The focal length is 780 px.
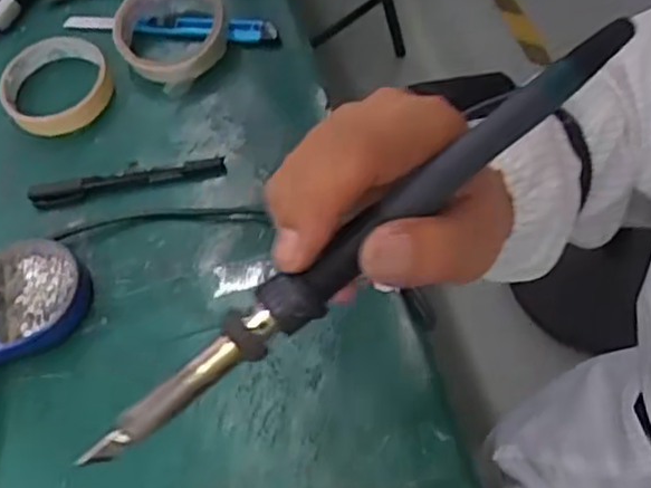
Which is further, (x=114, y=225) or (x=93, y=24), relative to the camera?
(x=93, y=24)

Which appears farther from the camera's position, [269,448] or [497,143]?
[269,448]

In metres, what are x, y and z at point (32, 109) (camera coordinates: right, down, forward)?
(-0.226, -0.104, 0.616)

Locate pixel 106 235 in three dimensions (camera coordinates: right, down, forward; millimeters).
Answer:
(-149, -6, 540)

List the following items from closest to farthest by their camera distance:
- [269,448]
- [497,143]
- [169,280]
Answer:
[497,143]
[269,448]
[169,280]

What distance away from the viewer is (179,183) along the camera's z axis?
552 millimetres

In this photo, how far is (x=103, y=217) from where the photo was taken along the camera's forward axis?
545mm

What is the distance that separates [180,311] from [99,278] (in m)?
0.064

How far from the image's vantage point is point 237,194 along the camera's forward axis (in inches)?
21.36

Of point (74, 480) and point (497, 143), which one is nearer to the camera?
point (497, 143)

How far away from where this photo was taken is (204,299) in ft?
1.666

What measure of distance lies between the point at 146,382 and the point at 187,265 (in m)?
0.081

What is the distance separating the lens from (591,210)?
1.358 feet

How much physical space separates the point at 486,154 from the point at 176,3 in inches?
16.45

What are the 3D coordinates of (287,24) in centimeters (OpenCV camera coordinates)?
(-2.9, -16.6, 59.3)

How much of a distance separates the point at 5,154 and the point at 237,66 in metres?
0.181

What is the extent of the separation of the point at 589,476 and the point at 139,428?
376 mm

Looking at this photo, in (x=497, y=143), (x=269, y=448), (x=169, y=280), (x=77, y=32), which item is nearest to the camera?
(x=497, y=143)

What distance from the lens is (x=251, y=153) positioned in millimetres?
560

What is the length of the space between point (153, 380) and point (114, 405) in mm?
27

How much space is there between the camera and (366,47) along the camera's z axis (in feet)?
4.755

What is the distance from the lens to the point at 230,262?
20.29 inches

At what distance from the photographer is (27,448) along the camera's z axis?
18.82 inches
